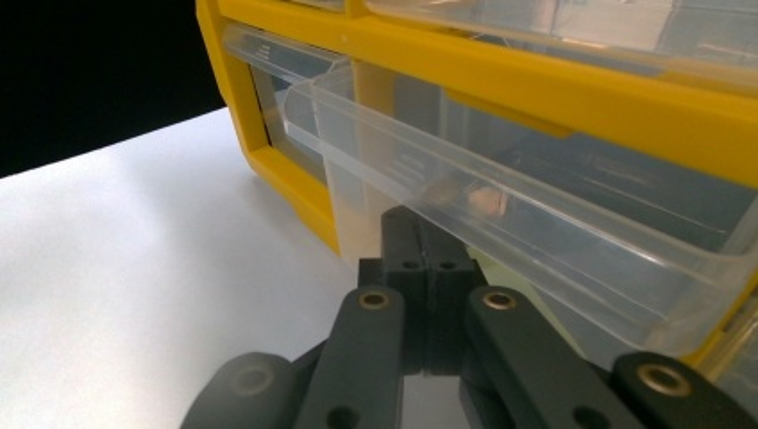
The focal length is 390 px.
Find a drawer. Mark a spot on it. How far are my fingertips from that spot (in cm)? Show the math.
Where the fingertips would meet: at (409, 236), depth ≈ 11.2 cm
Drawer: at (624, 231), depth ≈ 5.8 cm
Ahead = object depth - fingertip depth = 5.8 - 11.2 = -5.4 cm
Right of the fingertips ≈ 2.8 cm
Down from the fingertips ≈ -0.4 cm
Distance = √(ahead² + right² + down²) = √((-5.4)² + 2.8² + (-0.4)²) = 6.1 cm
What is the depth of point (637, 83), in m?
0.072
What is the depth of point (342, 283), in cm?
19.4
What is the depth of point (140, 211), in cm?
25.4
